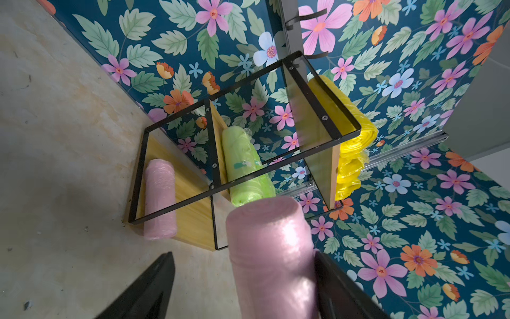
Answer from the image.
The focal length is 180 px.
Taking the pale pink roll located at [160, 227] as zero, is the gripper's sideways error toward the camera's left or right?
right
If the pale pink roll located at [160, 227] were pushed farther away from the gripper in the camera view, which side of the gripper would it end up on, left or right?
left
